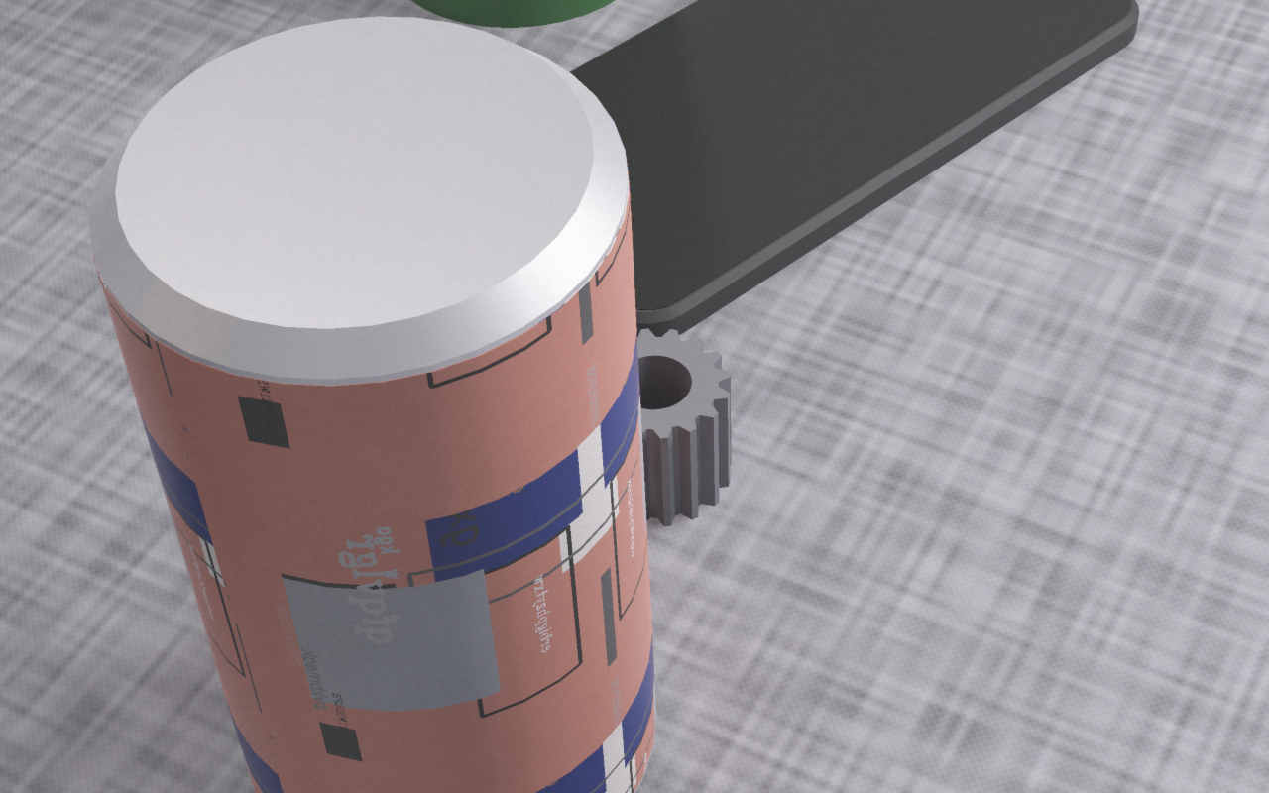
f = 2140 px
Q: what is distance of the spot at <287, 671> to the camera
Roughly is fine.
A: 29cm
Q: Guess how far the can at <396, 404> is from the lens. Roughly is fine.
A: 24cm
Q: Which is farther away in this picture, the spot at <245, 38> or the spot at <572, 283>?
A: the spot at <245, 38>
